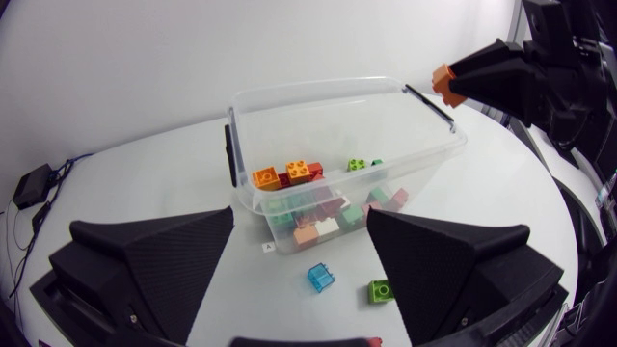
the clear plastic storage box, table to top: 17.8 centimetres
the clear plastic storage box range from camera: 39.2 centimetres
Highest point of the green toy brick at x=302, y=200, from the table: 17.3 centimetres
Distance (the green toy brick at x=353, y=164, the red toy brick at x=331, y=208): 19.4 centimetres
